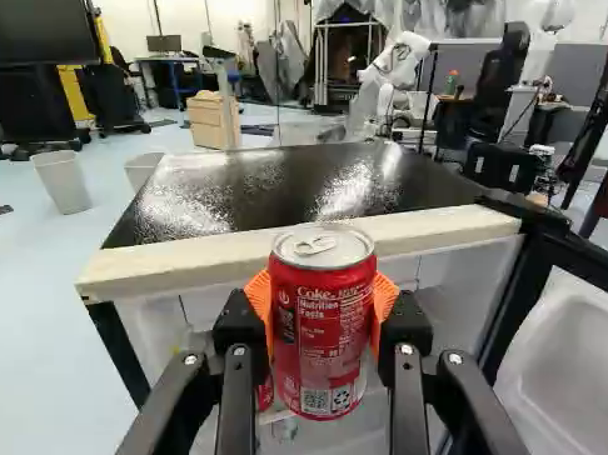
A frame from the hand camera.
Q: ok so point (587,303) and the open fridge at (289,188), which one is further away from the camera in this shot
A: open fridge at (289,188)
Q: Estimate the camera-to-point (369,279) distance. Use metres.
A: 0.15
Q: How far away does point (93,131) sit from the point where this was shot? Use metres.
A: 4.55
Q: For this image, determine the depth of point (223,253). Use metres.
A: 0.28
